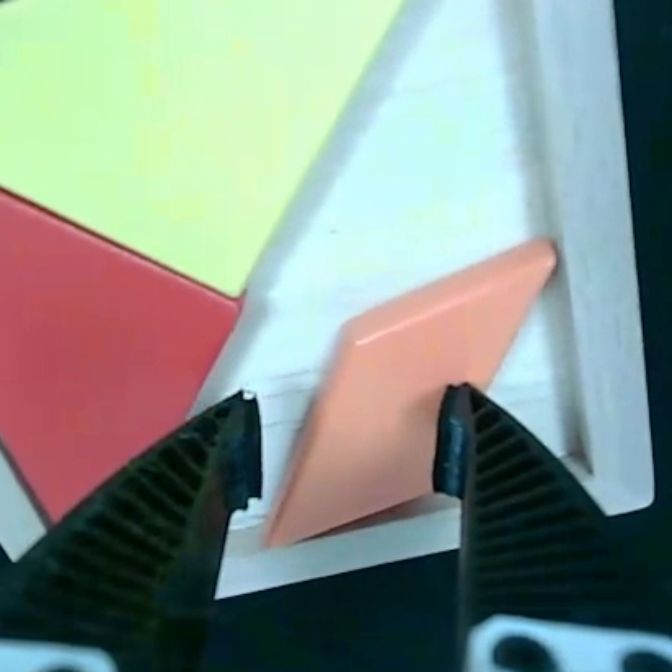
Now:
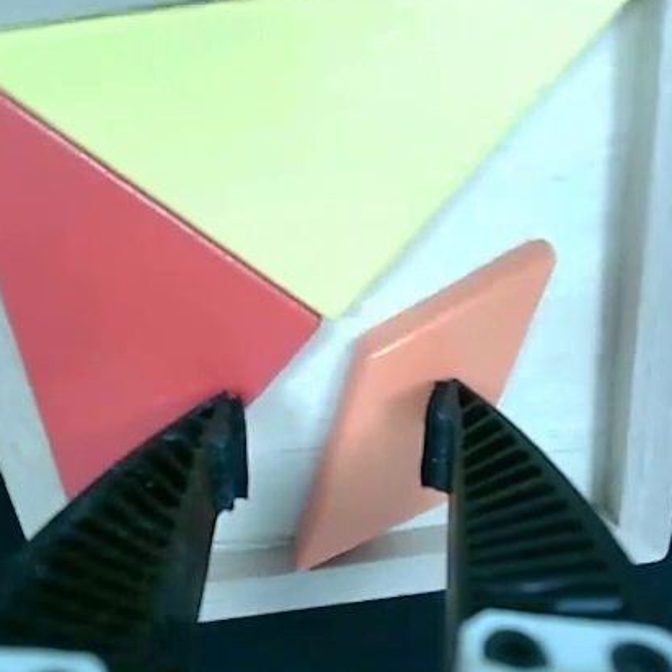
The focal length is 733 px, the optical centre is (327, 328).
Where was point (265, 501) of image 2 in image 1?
hidden
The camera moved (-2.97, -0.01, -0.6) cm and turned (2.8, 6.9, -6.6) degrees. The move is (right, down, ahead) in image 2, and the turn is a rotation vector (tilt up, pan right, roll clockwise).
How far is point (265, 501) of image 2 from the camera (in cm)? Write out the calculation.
Same point in image 1: hidden, so can't triangulate
Depth by eye ≈ 14.9 cm
